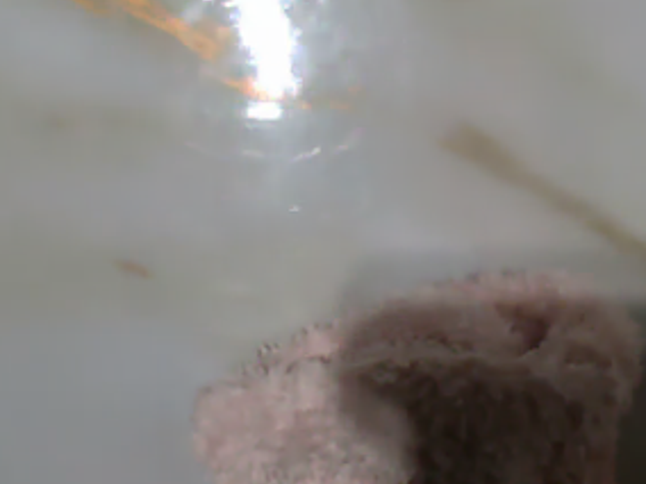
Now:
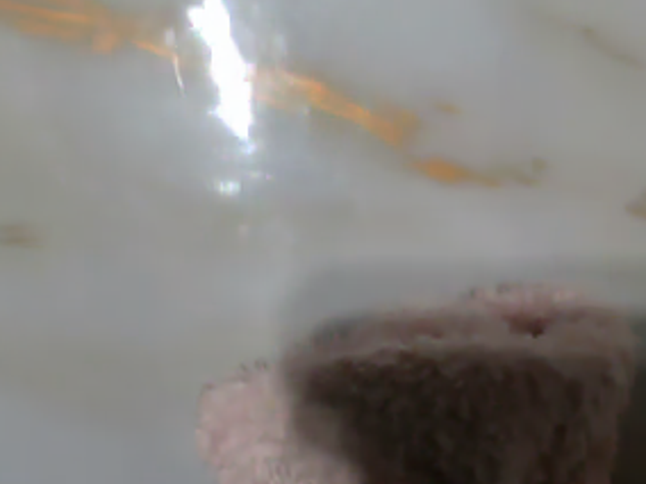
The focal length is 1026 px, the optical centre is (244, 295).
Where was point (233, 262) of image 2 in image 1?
[46, 163]
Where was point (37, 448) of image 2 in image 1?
out of view
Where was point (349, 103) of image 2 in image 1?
[168, 9]
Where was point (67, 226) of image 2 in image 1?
out of view
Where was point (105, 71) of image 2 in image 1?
out of view
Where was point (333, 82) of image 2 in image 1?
out of view
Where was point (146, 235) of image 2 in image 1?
out of view
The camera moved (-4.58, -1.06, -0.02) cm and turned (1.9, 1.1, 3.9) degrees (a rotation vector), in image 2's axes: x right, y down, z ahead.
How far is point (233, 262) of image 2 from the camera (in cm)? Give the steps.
Same point in image 1: (46, 163)
Lens distortion: small
Corrected for the turn = (46, 163) rotated by (-1.9, -1.1, -3.9) degrees = (19, 211)
Parallax in x = 19 − 233 = -214 px
Pixels from centre = 19 − 244 = -225 px
Depth = (focal length × move right − pixels from centre × move ahead) / parallax = (1026 × (-4.58) − (-225) × (-0.02)) / (-214) = (-4699.08 − 4.5) / (-214) = -4703.58 / (-214) = 22.0 cm
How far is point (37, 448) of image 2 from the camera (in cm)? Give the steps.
Same point in image 1: out of view, so can't triangulate
Depth ≈ 22.5 cm
